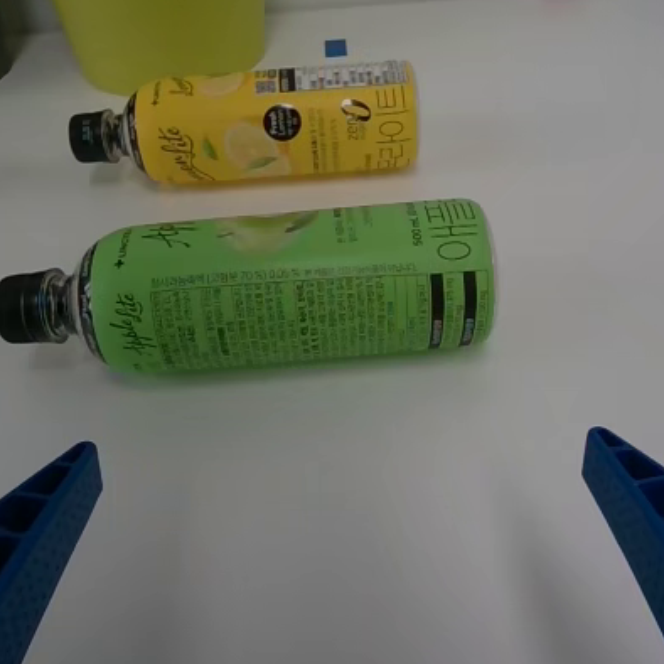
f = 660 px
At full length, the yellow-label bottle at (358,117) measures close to 20.2 centimetres.
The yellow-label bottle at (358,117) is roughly 5.9 centimetres across.
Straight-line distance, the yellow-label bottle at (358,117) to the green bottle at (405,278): 14.7 centimetres.
